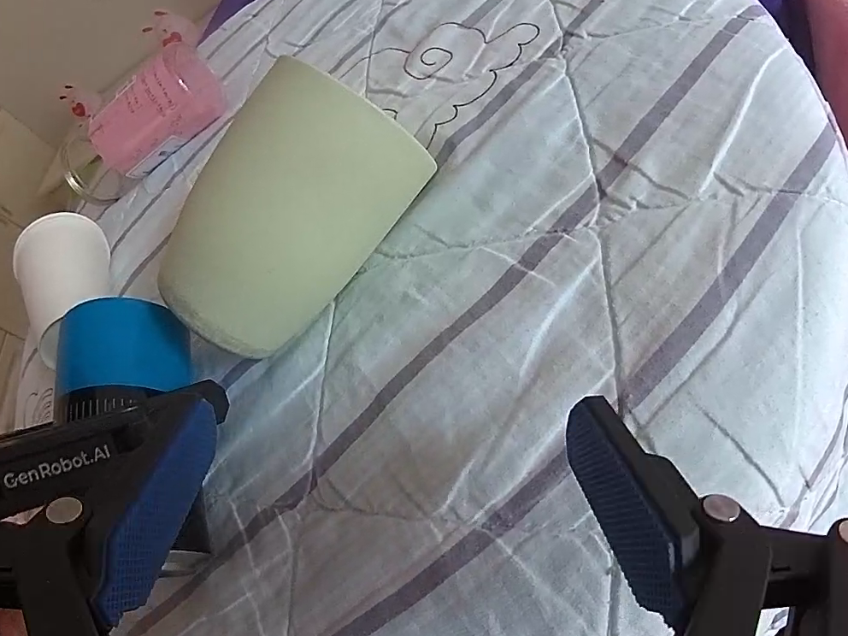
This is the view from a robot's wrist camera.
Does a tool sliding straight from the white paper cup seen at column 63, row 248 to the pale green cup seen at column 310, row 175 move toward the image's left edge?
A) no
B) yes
A
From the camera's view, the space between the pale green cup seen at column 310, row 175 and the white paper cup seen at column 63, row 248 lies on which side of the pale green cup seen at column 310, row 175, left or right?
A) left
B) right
A
